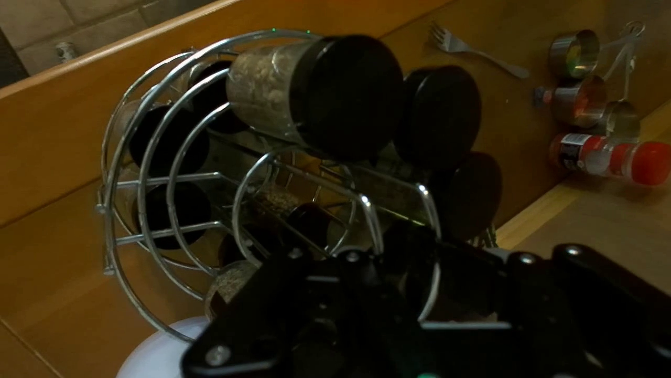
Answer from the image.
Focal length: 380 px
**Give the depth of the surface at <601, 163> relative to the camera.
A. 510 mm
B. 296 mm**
A

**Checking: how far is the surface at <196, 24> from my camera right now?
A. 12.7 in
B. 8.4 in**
A

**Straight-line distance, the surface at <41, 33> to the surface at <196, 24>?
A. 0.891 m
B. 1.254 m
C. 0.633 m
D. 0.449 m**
A

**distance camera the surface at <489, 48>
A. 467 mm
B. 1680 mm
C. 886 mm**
A

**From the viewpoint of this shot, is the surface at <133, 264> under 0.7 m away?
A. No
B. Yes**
B

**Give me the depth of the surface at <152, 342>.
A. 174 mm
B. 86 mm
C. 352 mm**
C

